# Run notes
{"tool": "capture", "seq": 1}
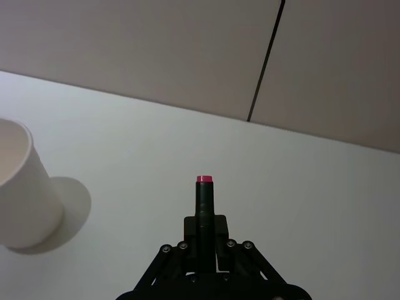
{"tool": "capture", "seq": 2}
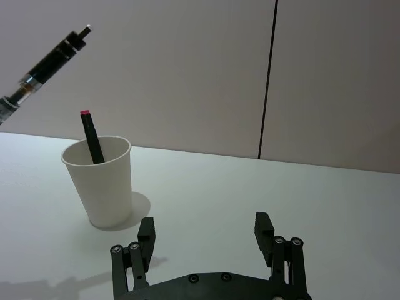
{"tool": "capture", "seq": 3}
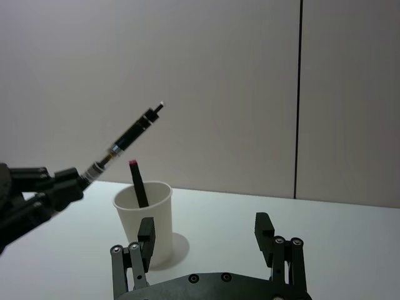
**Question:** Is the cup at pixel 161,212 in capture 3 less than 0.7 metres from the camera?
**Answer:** yes

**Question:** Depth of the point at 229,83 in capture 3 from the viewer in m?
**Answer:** It's about 0.489 metres away.

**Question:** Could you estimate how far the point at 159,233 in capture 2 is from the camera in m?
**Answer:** About 0.350 metres.

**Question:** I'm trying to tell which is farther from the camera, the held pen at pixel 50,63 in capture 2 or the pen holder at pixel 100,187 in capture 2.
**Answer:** The pen holder.

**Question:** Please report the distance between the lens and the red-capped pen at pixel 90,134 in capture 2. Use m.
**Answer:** I'd say 0.346 metres.

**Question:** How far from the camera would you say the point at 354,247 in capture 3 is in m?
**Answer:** It's 0.384 metres away.

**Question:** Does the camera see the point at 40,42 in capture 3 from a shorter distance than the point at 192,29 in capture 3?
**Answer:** no

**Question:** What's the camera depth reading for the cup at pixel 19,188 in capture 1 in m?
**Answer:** About 0.191 metres from the camera.

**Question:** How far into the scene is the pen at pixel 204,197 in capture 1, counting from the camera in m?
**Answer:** The depth is 0.159 metres.

